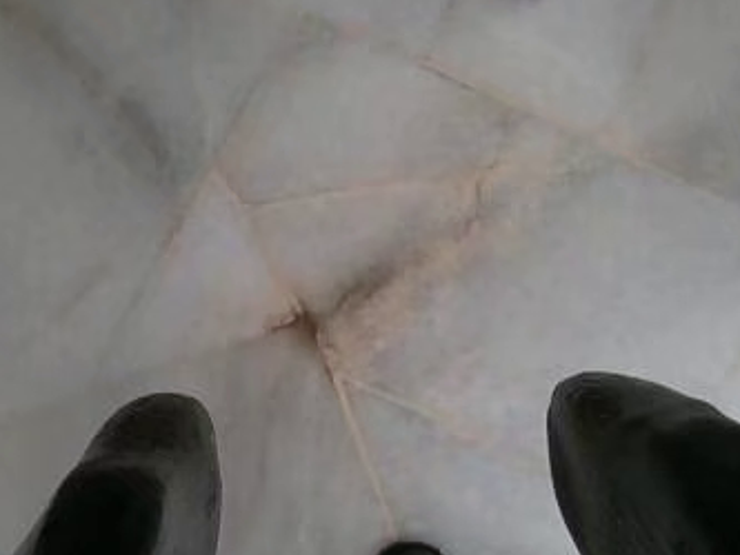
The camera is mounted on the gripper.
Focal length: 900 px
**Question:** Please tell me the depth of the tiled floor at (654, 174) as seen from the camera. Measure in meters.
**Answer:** The distance from the camera to the tiled floor at (654, 174) is 0.701 m.

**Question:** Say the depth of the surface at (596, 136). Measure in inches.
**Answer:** In this image, the depth of the surface at (596, 136) is roughly 27.9 in.

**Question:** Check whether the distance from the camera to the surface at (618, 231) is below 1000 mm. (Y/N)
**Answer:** Y

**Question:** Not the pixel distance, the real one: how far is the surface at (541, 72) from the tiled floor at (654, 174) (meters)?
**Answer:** A straight line from the surface at (541, 72) to the tiled floor at (654, 174) would be 0.117 m long.

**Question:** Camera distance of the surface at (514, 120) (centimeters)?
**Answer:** The distance between the lens and the surface at (514, 120) is 71.2 cm.

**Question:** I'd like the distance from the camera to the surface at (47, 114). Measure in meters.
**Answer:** From where the picture was taken, the surface at (47, 114) is about 0.729 m away.

